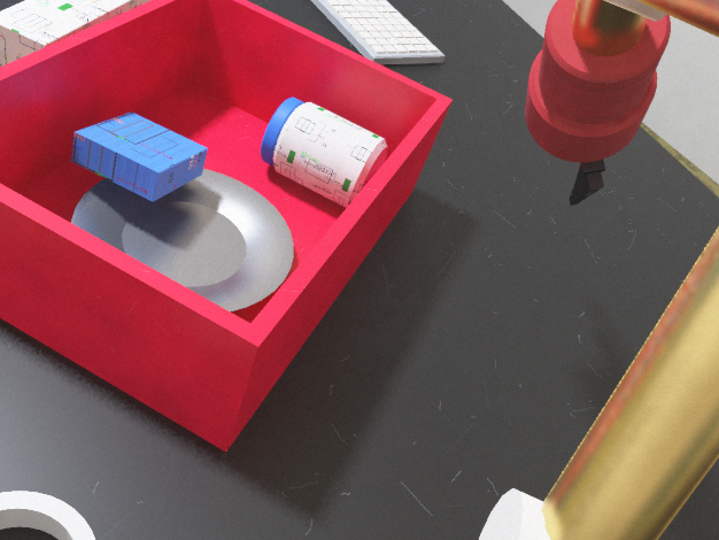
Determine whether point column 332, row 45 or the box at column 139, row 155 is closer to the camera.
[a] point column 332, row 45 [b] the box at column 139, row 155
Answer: b
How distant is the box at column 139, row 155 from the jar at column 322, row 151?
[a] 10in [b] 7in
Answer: b
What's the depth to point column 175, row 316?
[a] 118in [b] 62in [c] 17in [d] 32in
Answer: c
